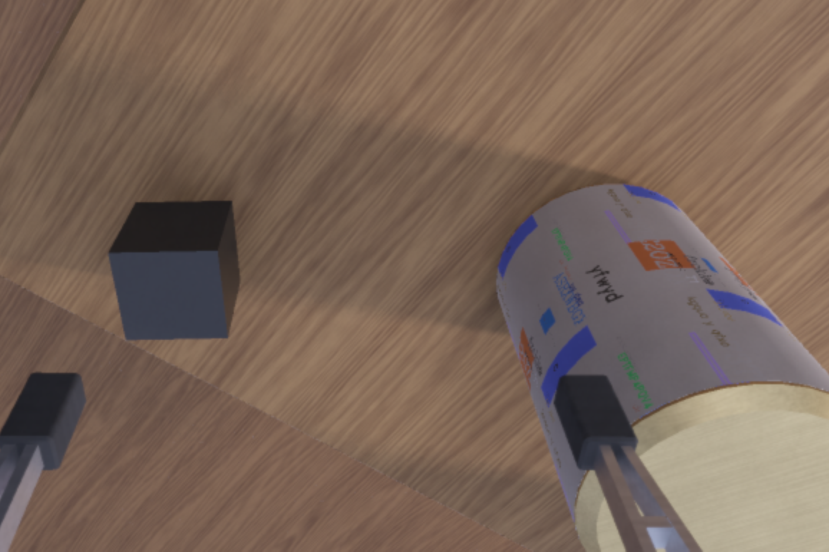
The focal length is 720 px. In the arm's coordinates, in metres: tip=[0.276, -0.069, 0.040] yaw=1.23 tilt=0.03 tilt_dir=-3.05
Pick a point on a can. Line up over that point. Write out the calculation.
Can: at (684, 377)
Spot straight below the gripper: (330, 118)
Offset right in the picture ~ 0.083 m
Offset up in the picture ~ -0.024 m
Picture right, in the arm's axes = (cos(yaw), sin(yaw)) = (cos(1.23), sin(1.23)) = (0.334, 0.942)
Picture up, in the arm's axes = (-sin(yaw), cos(yaw)) = (-0.942, 0.334)
Move = offset right * picture right + offset up * picture up = 0.083 * (0.334, 0.942) + (-0.024) * (-0.942, 0.334) = (0.050, 0.070) m
New position = tip + move = (0.276, -0.069) + (0.050, 0.070) = (0.326, 0.001) m
Distance to move = sqrt(0.050**2 + 0.070**2) = 0.086 m
Lined up before moving (within 0.02 m)? 0.086 >= 0.02, so no
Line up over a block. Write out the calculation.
Block: at (177, 270)
Spot straight below the gripper: (330, 118)
Offset right in the picture ~ -0.049 m
Offset up in the picture ~ -0.039 m
Picture right, in the arm's axes = (cos(yaw), sin(yaw)) = (cos(1.23), sin(1.23)) = (0.334, 0.942)
Picture up, in the arm's axes = (-sin(yaw), cos(yaw)) = (-0.942, 0.334)
Move = offset right * picture right + offset up * picture up = -0.049 * (0.334, 0.942) + (-0.039) * (-0.942, 0.334) = (0.020, -0.059) m
New position = tip + move = (0.276, -0.069) + (0.020, -0.059) = (0.296, -0.128) m
Distance to move = sqrt(0.020**2 + (-0.059)**2) = 0.062 m
Lined up before moving (within 0.02 m)? 0.062 >= 0.02, so no
